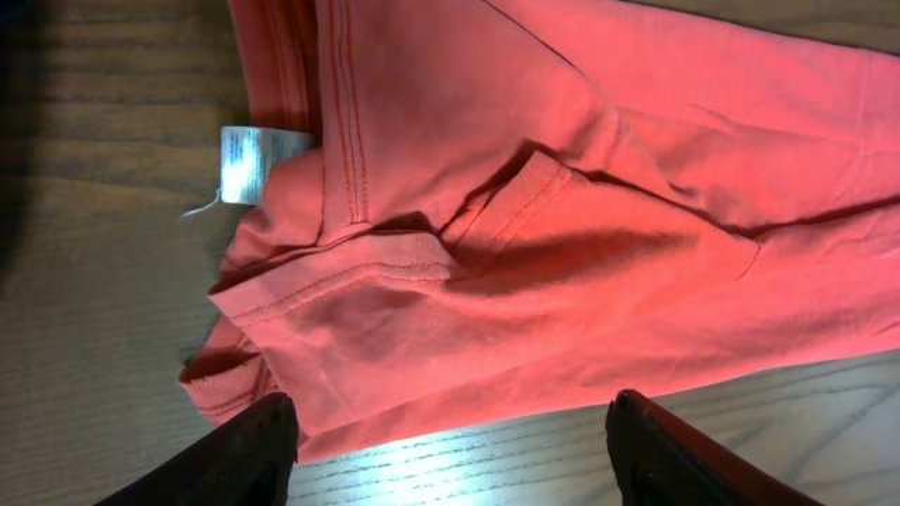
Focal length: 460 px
### To centre the white label at (x=255, y=146) in the frame, would a right or left pan of the camera help?
Left

### If the white label at (x=255, y=146) were moved farther out on its current side of the gripper, which way would it go in the image, left or right?
Left

